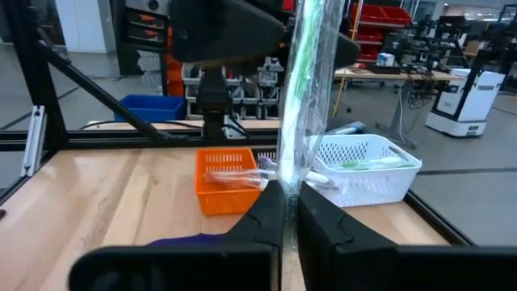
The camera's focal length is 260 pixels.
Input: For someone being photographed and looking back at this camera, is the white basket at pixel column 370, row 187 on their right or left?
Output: left
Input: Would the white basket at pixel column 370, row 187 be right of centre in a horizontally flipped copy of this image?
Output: no
